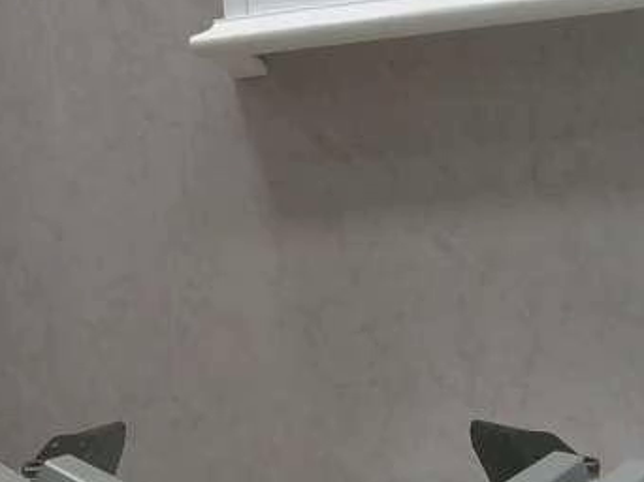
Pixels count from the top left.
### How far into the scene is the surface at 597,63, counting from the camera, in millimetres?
I'd estimate 596 millimetres.

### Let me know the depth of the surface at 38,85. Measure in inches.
Looks like 25.4 inches.

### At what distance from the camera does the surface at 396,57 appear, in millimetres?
611 millimetres from the camera.

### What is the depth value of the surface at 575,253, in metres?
It's about 0.608 metres away.

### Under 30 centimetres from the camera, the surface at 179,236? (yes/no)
No

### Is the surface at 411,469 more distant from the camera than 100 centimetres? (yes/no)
No

